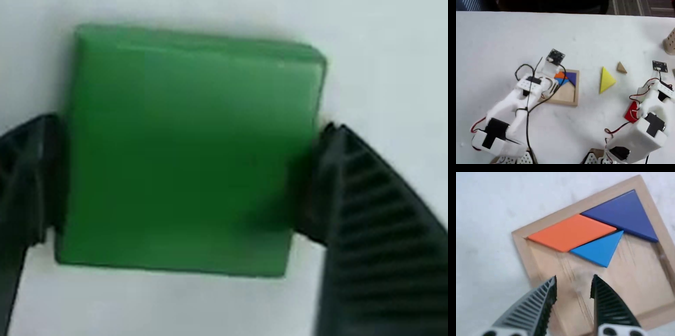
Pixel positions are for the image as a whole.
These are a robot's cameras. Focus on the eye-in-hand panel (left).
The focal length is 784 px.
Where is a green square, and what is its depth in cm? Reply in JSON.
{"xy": [185, 150], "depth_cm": 10.8}
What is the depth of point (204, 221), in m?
0.110
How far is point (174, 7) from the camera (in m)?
0.106
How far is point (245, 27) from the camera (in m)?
0.107
